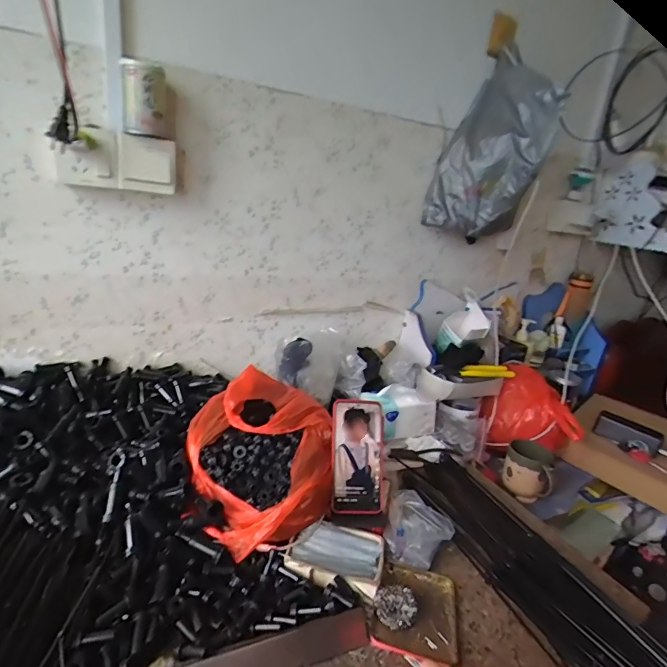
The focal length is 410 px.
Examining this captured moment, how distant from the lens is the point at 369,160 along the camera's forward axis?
2.929ft

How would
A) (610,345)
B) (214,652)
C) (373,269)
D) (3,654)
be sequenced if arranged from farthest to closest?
(610,345) > (373,269) > (214,652) > (3,654)

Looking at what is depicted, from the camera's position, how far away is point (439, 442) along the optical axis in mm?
882

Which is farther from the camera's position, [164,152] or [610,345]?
[610,345]

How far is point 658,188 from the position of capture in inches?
44.24

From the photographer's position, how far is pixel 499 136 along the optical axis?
34.50 inches

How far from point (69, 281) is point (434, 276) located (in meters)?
0.84

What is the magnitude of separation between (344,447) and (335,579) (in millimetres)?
174

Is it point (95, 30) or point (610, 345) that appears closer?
point (95, 30)

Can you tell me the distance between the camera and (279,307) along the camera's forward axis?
35.73 inches

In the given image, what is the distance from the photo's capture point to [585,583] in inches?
23.05

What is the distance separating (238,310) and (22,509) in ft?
1.61

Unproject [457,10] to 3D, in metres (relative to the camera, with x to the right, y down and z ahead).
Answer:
(0.292, -0.763, 0.961)

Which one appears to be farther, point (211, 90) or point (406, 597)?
point (211, 90)

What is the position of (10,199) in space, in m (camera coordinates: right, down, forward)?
(-0.511, -0.211, 0.643)

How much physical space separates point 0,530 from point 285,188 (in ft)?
2.30

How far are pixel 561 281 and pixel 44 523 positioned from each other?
1.39 meters

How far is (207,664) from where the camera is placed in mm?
424

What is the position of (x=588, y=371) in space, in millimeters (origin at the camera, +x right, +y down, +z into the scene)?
(817, 120, 1304)

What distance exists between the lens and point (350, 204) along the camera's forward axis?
921mm

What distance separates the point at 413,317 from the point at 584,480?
58.0 cm

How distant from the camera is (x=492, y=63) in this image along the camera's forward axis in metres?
0.95

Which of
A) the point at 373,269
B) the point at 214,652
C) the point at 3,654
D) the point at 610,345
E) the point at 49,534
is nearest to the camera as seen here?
the point at 3,654
